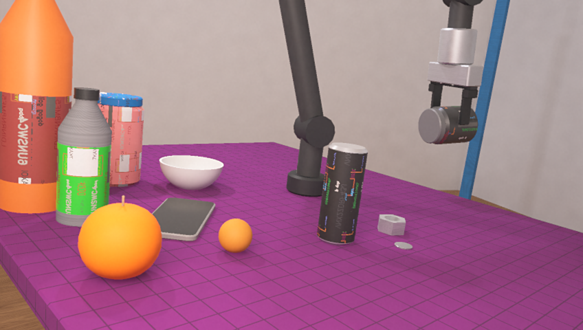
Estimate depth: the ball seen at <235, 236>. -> roughly 57.0 centimeters
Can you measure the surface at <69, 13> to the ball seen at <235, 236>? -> roughly 250.8 centimeters
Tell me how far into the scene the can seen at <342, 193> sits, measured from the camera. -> roughly 63.9 centimeters
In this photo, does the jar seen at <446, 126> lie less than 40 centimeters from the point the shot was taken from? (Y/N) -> N
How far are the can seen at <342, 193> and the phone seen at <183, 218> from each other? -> roughly 22.0 centimeters
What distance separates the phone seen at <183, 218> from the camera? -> roughly 66.7 centimeters
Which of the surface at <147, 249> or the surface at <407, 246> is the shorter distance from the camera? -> the surface at <147, 249>
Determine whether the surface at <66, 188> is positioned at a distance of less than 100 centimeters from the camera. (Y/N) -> Y
